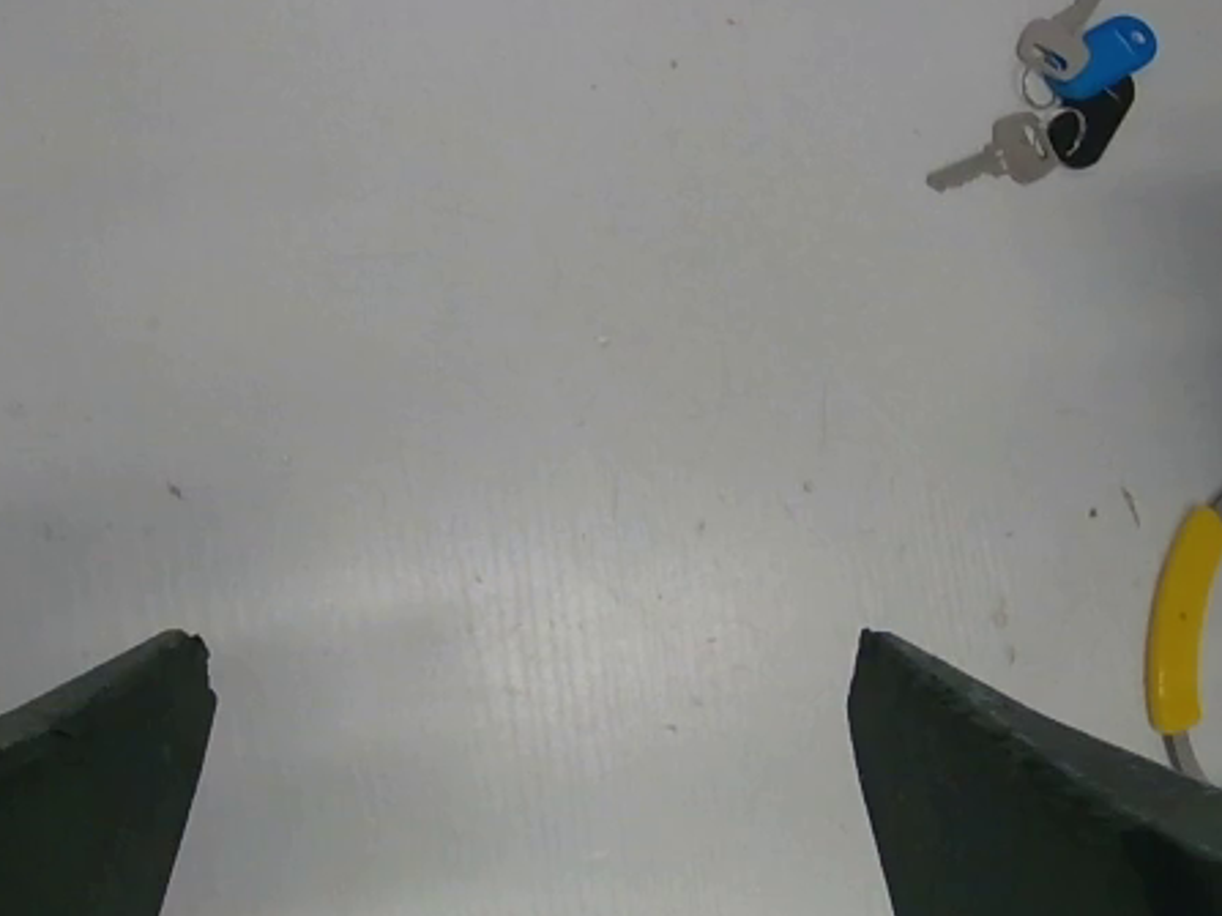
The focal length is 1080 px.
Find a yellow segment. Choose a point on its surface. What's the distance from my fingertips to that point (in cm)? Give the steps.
Where the fingertips would meet: at (532, 652), depth ≈ 14.9 cm
Yellow segment: at (1196, 553), depth ≈ 37.7 cm
Ahead = object depth - fingertip depth = 37.7 - 14.9 = 22.8 cm
Right of the fingertips ≈ 23.6 cm
Down from the fingertips ≈ -0.7 cm
Total distance = sqrt(ahead^2 + right^2 + down^2) = sqrt(22.8^2 + 23.6^2 + (-0.7)^2) = 32.8 cm
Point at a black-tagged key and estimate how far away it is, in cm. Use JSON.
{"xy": [1081, 135], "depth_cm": 37.9}
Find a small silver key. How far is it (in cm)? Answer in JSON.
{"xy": [1018, 154], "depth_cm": 37.8}
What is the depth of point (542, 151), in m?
0.334
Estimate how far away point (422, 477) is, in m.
0.316
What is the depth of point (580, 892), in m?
0.315
